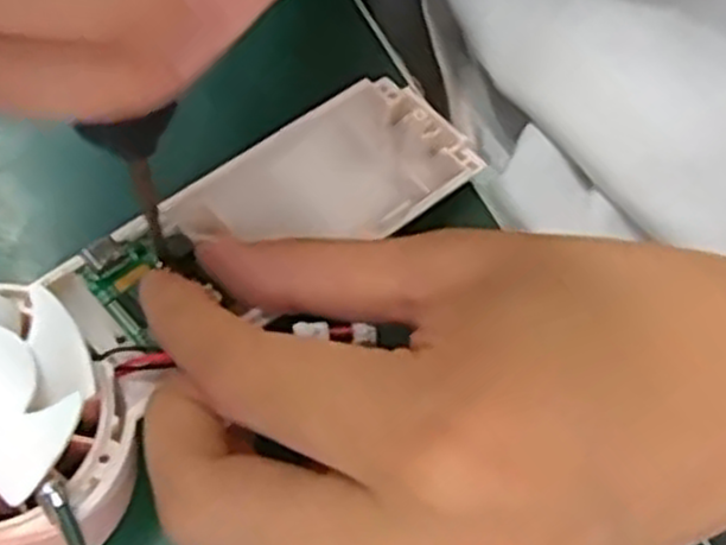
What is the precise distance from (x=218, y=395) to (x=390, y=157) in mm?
110

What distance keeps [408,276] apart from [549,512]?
5.7 centimetres

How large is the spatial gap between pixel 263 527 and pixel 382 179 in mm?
121

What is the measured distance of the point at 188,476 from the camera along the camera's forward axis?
0.17 metres

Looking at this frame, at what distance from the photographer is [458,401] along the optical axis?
14.8cm

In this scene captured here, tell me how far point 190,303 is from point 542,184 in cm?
18.2

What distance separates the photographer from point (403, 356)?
164mm

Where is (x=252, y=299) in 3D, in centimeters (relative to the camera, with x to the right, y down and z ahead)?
(-2.6, 0.7, 21.2)

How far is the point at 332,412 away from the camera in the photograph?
15.9 cm

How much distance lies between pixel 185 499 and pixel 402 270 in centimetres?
6.5

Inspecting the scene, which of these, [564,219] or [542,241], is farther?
[564,219]

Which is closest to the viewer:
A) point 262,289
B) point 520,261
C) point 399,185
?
point 520,261

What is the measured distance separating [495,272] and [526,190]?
161mm

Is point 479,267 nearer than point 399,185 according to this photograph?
Yes

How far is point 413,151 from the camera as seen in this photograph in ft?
0.86

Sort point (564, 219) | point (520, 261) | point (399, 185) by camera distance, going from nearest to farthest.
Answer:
1. point (520, 261)
2. point (399, 185)
3. point (564, 219)

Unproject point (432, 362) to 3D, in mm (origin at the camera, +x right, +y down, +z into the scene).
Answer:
(11, 16, 159)

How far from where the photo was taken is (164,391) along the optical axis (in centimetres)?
19.2

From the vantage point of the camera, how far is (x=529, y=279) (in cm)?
17.8

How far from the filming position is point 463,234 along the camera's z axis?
19.8cm

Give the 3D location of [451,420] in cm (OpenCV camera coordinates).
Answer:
(1.4, 2.4, 14.7)

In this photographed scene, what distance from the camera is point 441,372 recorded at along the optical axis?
15.6 cm
